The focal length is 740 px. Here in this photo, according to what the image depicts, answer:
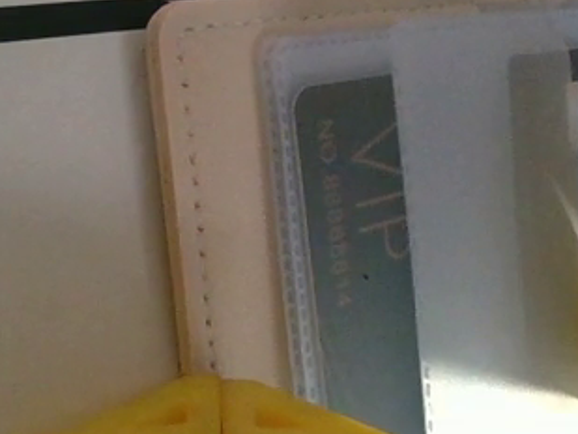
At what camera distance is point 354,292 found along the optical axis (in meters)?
0.102

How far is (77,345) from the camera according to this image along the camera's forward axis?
88 mm

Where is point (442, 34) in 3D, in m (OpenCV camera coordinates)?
(0.022, -0.027, 0.108)

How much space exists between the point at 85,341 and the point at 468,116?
0.064 meters

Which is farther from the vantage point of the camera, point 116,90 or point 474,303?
point 474,303

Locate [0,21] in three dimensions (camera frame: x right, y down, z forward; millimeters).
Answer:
(-32, -22, 78)

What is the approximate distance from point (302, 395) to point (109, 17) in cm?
5.4

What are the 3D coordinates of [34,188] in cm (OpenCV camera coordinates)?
(-2.9, -0.3, 8.3)

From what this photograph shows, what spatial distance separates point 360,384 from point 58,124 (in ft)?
0.176

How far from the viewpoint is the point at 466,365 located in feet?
0.385

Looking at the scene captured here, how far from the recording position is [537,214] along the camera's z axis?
0.125m

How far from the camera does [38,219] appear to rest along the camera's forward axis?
0.273 ft

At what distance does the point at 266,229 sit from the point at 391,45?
0.031m

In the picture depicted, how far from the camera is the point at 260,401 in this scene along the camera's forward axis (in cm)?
8.6

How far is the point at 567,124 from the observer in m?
0.129

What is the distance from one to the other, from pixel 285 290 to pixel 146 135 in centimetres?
2.7

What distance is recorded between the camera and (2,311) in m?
0.082

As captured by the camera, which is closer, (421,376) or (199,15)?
(199,15)

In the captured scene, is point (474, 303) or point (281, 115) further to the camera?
point (474, 303)

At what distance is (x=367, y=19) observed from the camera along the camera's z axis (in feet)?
0.336
